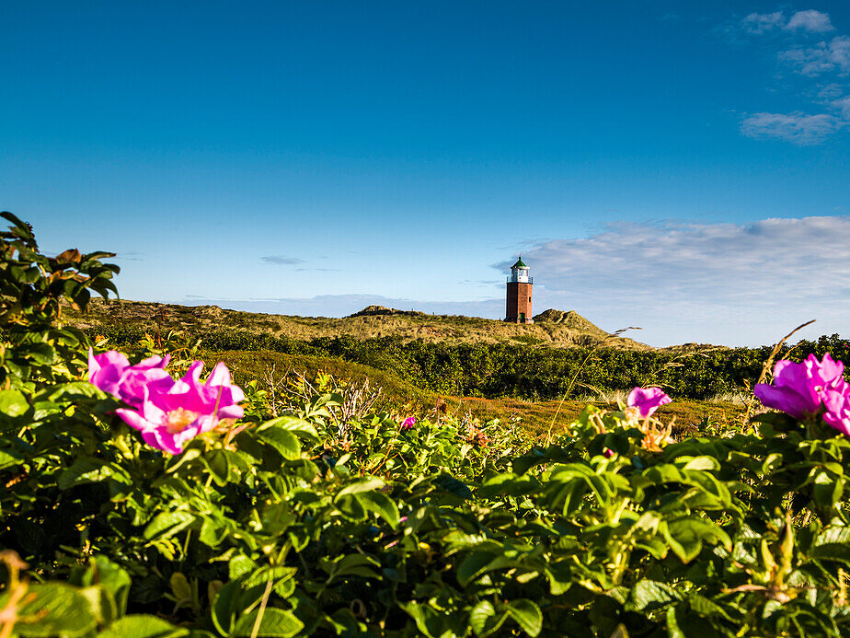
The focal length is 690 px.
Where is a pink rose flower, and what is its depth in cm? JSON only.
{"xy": [184, 408], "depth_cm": 48.3}
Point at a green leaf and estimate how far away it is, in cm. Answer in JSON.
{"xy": [142, 628], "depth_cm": 32.5}
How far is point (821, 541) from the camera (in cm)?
48.8
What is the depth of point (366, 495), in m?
0.47
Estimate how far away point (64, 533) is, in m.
0.57
